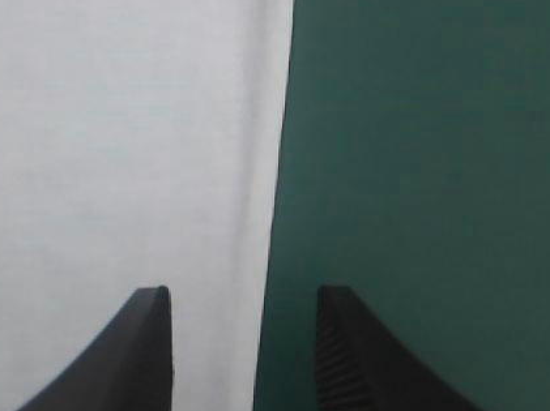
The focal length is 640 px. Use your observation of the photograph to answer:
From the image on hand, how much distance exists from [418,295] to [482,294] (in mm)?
22

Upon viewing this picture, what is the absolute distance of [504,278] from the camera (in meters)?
0.24

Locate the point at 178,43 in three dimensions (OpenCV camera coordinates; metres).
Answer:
(-0.036, -0.060, 0.235)

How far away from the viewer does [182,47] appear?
0.770ft

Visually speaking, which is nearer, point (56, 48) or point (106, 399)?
point (106, 399)

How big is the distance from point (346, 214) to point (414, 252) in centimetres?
2.7

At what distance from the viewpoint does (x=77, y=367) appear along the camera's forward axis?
0.294 ft

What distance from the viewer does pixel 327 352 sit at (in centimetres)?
11.0

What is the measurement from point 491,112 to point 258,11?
9.5cm

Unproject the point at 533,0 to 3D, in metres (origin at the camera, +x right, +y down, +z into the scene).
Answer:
(0.099, -0.079, 0.253)

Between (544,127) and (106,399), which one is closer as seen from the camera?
(106,399)

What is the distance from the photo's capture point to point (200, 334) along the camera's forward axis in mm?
220

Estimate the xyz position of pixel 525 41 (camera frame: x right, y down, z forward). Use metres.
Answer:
(0.095, -0.063, 0.250)

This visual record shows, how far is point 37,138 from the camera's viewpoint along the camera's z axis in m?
0.23

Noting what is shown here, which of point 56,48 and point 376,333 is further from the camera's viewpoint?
point 56,48

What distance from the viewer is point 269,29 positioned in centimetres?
23.8

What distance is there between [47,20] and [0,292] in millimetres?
105

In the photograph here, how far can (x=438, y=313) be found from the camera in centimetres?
23.4

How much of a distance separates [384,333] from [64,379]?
0.155ft

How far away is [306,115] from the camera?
0.24 meters

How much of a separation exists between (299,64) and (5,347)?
15.0 cm
